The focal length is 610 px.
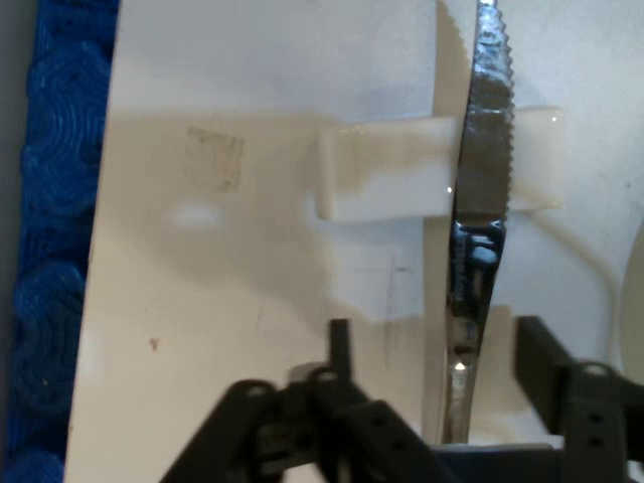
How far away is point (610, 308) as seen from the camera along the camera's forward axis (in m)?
0.216

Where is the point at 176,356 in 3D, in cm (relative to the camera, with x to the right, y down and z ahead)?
(-5.3, 4.2, 22.3)

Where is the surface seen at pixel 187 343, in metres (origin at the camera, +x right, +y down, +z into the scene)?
(-0.049, 0.038, 0.222)

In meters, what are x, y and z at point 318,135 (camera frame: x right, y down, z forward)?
(-0.001, -0.035, 0.203)

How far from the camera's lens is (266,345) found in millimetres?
222

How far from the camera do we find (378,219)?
0.655 ft

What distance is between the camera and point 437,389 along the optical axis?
0.735ft

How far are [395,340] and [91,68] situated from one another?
28.0 centimetres

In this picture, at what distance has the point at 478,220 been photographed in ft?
0.641

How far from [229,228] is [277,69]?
57 mm

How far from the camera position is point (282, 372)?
22.4cm

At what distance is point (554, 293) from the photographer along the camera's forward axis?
0.215 meters

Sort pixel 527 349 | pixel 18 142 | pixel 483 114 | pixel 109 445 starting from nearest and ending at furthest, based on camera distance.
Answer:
1. pixel 527 349
2. pixel 483 114
3. pixel 109 445
4. pixel 18 142

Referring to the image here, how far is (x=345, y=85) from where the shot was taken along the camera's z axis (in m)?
0.203

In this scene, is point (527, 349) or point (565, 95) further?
point (565, 95)

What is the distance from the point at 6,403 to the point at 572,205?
43.5 centimetres

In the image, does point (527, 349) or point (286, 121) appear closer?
point (527, 349)

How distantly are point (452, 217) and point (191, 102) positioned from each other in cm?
9.5

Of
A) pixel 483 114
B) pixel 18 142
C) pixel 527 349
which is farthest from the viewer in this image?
pixel 18 142

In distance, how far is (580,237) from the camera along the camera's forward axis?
21.1 centimetres

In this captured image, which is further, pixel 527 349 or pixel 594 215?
pixel 594 215

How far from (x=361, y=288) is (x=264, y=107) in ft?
0.235

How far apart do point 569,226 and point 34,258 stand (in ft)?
1.197
